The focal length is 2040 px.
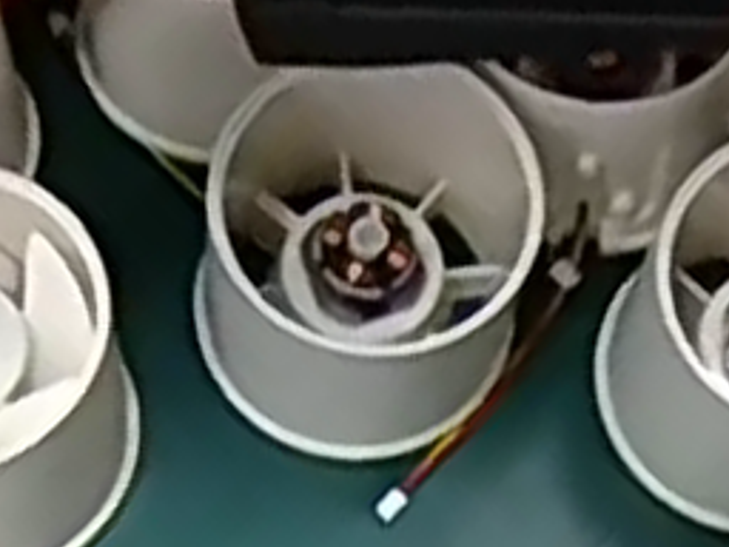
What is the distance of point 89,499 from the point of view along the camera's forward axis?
0.343 metres

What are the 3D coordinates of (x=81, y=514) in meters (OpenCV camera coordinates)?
(-0.048, 0.041, 0.343)

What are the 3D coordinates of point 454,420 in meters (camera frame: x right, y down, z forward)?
(0.016, 0.026, 0.354)

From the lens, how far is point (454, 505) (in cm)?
34.8

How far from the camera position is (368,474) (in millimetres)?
348

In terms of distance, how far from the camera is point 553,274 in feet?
1.181

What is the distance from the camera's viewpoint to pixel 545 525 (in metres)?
0.348

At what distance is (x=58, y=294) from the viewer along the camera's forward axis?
0.317 meters

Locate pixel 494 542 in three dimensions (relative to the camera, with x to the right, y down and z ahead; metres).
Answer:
(0.022, 0.046, 0.345)

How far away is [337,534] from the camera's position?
0.346m

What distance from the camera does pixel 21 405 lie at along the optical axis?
1.013 ft

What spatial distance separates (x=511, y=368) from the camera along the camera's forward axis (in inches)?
14.12
